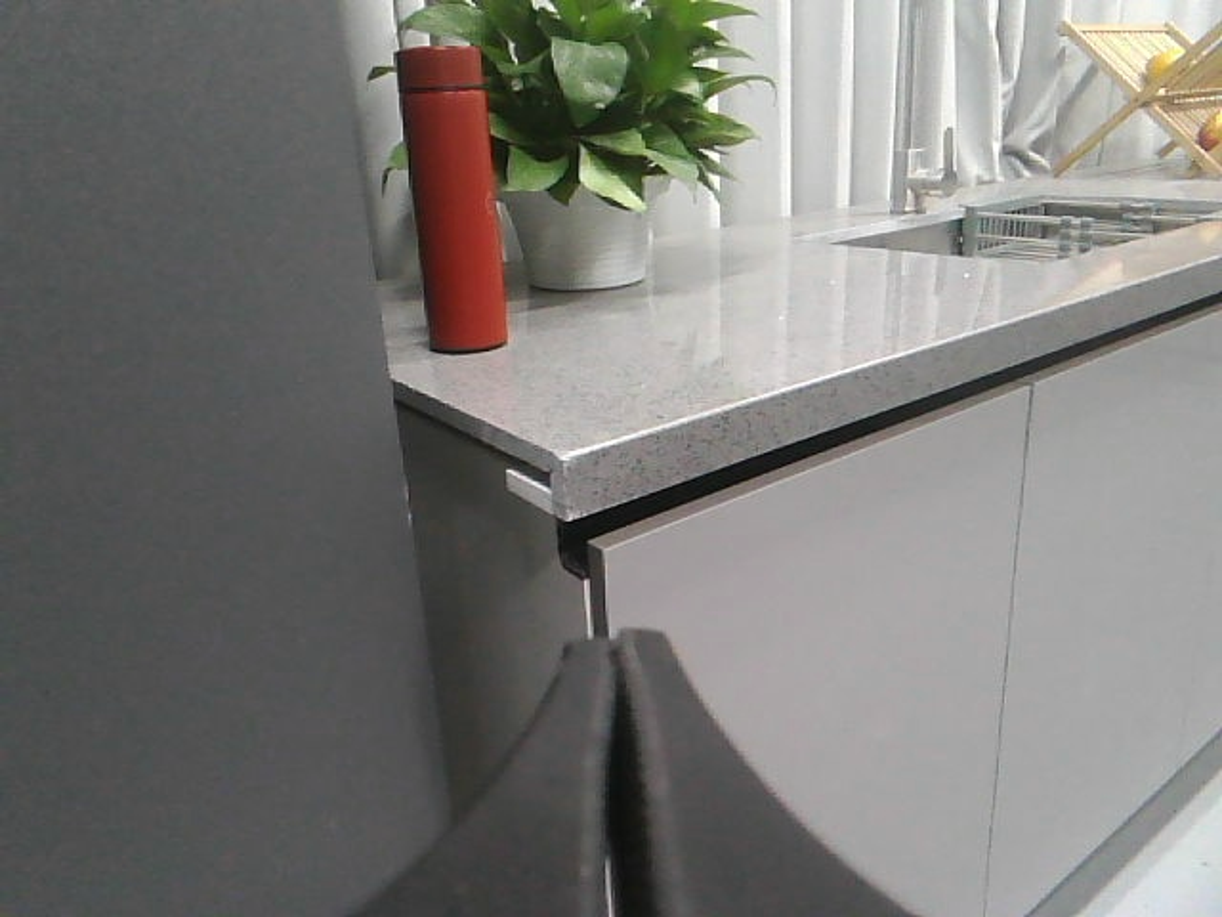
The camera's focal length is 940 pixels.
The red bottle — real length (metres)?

About 0.246 metres.

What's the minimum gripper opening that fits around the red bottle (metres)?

I'd estimate 0.068 metres.

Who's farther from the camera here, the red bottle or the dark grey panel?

The red bottle, it's more distant.

